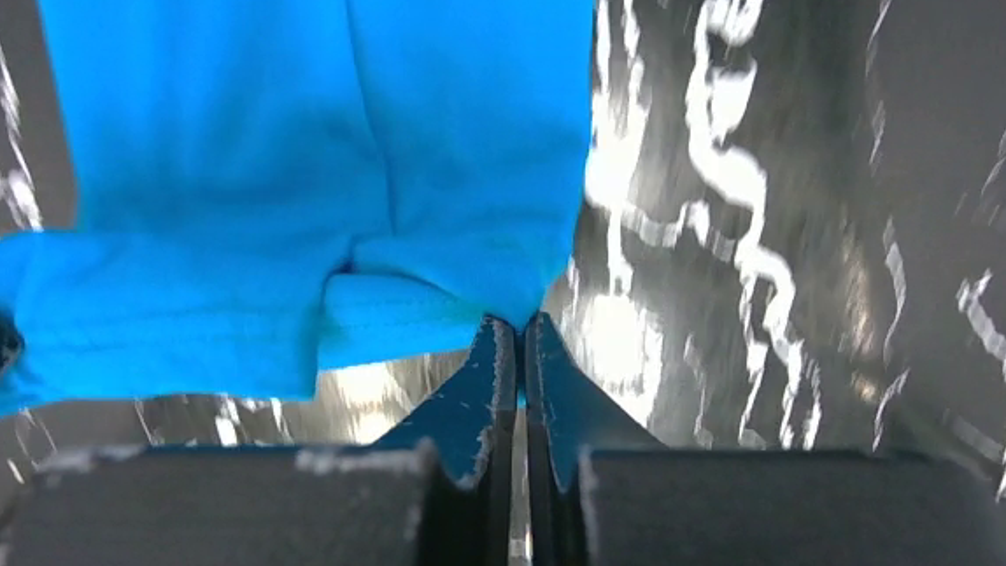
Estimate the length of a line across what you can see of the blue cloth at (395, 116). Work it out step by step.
Real size ~ 18.7 cm
Edge pixels: (63, 116), (588, 116)
Size in pixels = 588 - 63 = 525 px
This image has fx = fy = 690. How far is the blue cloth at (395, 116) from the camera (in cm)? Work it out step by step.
Depth = focal length * real size / size in pixels = 690 * 18.7 / 525 = 24.6 cm
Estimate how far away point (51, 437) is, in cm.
28.1
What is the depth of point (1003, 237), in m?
0.251
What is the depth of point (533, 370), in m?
0.109
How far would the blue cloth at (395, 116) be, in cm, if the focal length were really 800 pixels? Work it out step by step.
Depth = focal length * real size / size in pixels = 800 * 18.7 / 525 = 28.5 cm
